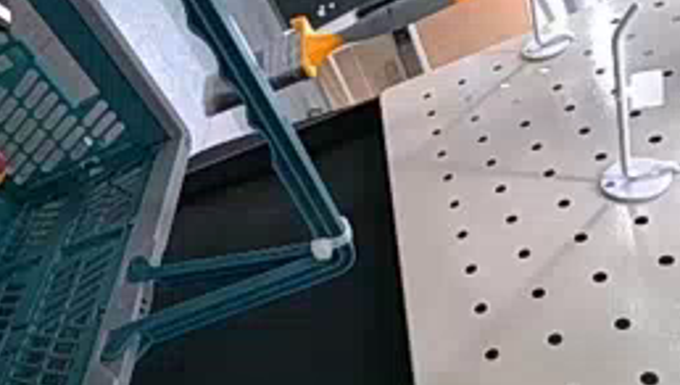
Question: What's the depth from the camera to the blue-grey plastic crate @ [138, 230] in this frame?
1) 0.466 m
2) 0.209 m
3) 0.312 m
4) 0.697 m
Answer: 3) 0.312 m

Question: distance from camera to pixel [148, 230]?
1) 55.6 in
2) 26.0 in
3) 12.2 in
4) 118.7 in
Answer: 3) 12.2 in

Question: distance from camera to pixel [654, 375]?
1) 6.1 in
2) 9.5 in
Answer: 2) 9.5 in

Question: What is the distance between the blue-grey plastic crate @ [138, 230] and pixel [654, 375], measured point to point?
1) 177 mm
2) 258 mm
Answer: 2) 258 mm

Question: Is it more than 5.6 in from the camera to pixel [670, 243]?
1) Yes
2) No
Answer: 1) Yes

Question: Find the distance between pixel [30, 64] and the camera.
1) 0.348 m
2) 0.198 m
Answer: 1) 0.348 m

